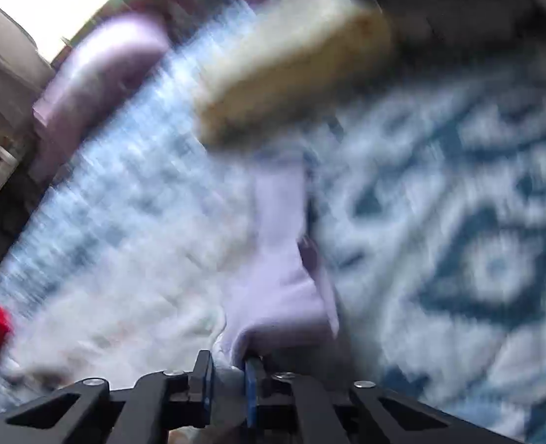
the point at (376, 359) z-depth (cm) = 15.2
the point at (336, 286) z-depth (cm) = 18.6
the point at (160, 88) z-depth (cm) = 56.4
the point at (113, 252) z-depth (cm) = 32.7
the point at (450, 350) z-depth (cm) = 13.8
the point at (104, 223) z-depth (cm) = 37.8
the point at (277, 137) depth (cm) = 29.5
